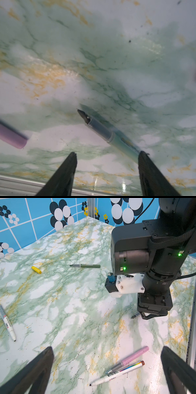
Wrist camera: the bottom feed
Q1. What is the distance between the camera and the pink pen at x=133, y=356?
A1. It's 10.6in away.

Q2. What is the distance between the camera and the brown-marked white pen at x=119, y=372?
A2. It's 9.9in away.

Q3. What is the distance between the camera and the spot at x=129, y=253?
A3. It's 6.1in away.

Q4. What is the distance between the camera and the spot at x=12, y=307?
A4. It's 13.7in away.

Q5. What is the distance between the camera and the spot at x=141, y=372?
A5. It's 10.3in away.

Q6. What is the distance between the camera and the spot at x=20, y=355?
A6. It's 11.1in away.

